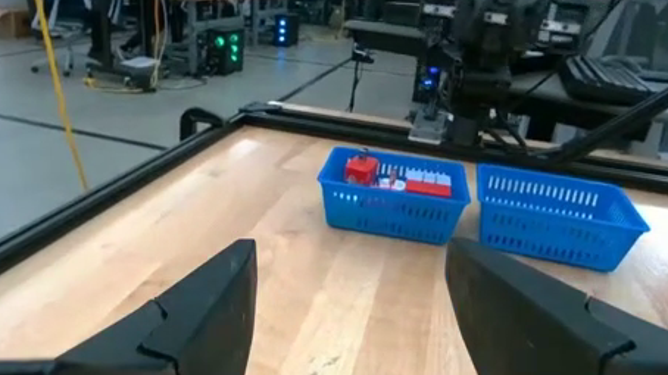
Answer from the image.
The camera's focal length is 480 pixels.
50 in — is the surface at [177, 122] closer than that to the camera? No
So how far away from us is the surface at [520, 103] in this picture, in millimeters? Estimated at 991 mm.
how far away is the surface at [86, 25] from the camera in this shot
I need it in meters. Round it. Maybe 4.50 m.
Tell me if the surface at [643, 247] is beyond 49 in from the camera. No
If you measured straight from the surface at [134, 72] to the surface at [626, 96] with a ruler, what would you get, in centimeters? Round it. They're about 407 cm apart.
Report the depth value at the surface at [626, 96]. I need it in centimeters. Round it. 88 cm from the camera.
